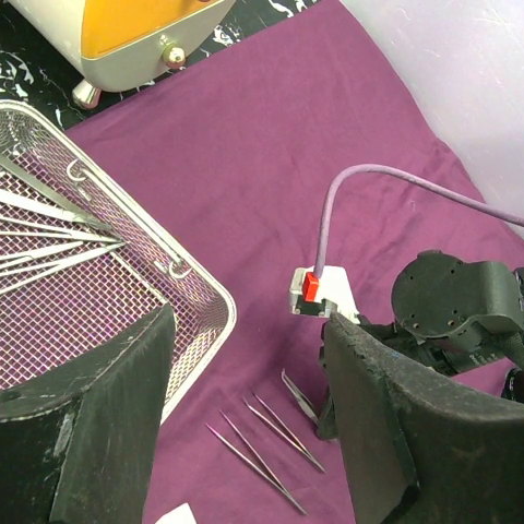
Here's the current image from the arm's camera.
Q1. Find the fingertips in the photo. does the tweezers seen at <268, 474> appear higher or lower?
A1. In the photo, the tweezers seen at <268, 474> appears lower than the fingertips.

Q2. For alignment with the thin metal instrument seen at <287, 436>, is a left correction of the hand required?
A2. nope

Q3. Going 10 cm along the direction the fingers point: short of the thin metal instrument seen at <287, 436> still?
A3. nope

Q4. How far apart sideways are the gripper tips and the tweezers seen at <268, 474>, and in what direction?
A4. About 1.7 cm right.

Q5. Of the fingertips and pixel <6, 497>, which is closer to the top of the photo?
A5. The fingertips are nearer the top of the photo than pixel <6, 497>.

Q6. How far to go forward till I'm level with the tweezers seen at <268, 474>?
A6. I'd say 2.4 cm.

